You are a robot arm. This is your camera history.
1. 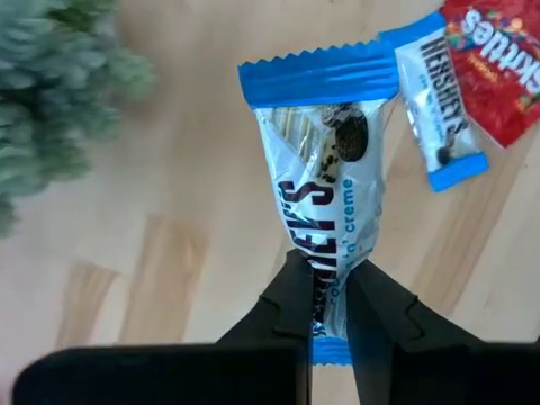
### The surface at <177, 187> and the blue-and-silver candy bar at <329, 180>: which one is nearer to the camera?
blue-and-silver candy bar at <329, 180>

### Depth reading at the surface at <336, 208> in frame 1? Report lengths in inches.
3.5

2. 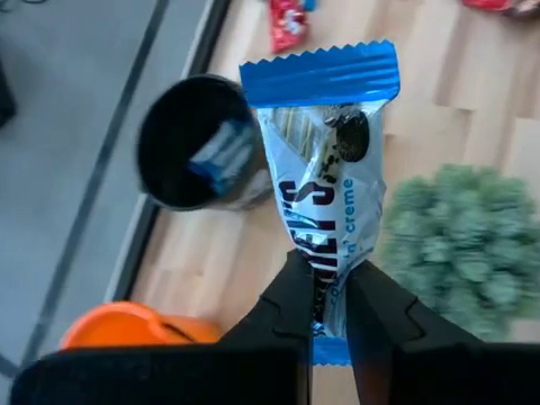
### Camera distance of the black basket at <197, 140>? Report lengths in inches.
18.8

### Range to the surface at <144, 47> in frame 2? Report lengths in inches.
70.5

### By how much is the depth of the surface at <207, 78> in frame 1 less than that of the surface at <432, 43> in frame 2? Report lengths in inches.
8.1

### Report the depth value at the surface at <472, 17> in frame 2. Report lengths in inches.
16.0

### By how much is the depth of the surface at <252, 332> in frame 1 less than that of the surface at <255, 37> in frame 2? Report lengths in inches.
17.9

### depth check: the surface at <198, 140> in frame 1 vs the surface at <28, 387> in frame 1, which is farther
surface at <198, 140> in frame 1

